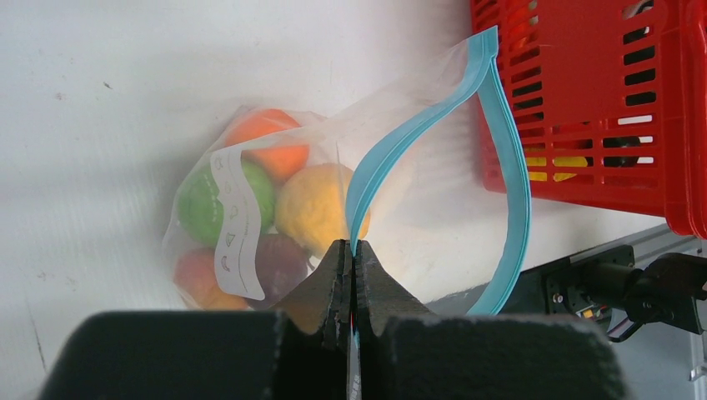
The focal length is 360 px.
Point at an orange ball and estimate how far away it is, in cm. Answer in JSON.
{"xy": [267, 142], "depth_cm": 29.1}
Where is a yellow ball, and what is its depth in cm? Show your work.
Pixel: (313, 204)
Edge pixels: (310, 250), (315, 165)
Size in pixels = sqrt((315 - 310)**2 + (250 - 165)**2) = 85 px
True size ~ 6.8 cm
Depth = focal length * true size / size in pixels = 360 * 6.8 / 85 = 28.8 cm
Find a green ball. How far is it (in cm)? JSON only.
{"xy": [204, 200], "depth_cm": 26.7}
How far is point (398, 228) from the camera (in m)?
0.411
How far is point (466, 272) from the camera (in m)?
0.445
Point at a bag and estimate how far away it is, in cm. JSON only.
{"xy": [251, 208], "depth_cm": 26.2}
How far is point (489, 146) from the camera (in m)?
0.429
